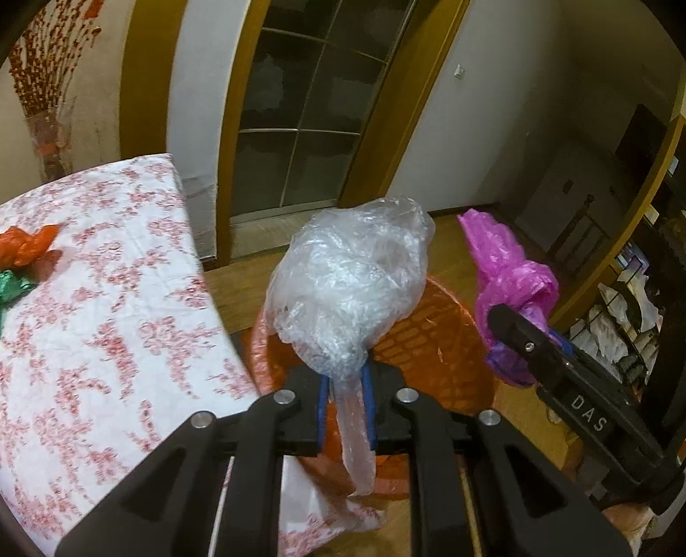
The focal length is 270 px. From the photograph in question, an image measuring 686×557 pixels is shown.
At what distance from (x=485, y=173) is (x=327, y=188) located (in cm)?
184.4

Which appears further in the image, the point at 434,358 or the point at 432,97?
the point at 432,97

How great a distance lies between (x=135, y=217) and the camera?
0.862 feet

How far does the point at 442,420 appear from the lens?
0.209ft

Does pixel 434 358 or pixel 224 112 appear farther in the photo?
pixel 224 112

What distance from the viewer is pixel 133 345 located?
168 mm

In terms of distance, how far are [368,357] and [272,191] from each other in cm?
155.3

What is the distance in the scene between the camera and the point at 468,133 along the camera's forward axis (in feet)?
5.692

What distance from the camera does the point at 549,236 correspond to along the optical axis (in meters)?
3.284

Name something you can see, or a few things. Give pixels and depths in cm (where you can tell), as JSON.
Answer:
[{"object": "pink bag", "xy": [509, 273], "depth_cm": 15.1}, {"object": "floral table", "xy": [103, 343]}, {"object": "orange-lined trash bin", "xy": [434, 334], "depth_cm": 37.4}, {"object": "cluttered shelf", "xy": [632, 299]}, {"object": "orange wrapper", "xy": [24, 251]}, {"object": "crumpled clear plastic bag", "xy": [346, 277]}]

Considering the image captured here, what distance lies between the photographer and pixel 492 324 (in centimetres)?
14.3

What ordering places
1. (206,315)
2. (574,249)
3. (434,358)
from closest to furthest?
(206,315) → (434,358) → (574,249)

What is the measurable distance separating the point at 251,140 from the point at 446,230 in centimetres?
182.4

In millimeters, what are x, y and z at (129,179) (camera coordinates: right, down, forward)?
(-341, -158, 311)

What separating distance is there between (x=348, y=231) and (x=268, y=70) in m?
1.270

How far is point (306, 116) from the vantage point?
1236mm

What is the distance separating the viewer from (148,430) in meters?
0.130

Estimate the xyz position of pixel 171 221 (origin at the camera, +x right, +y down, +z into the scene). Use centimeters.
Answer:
(-21.0, -7.1, 27.9)
